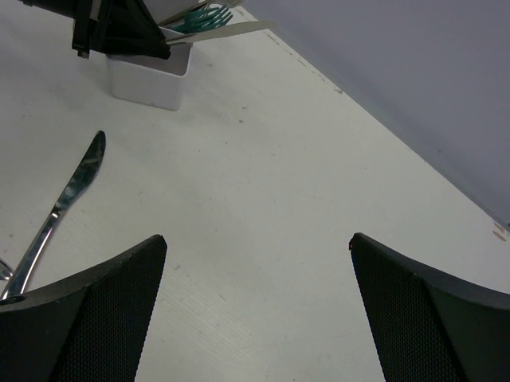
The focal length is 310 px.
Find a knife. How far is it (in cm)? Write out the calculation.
Location: (240, 28)
Endpoints: (166, 41), (275, 22)
Span in the image = sqrt((275 - 166)**2 + (41 - 22)**2) = 111 px
Physical span ~ 13.0 cm
Depth = focal length * physical span / span in the image = 310 * 13.0 / 111 = 36.3 cm
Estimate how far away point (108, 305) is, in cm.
9.2
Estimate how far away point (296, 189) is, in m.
0.458
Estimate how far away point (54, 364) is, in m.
0.069
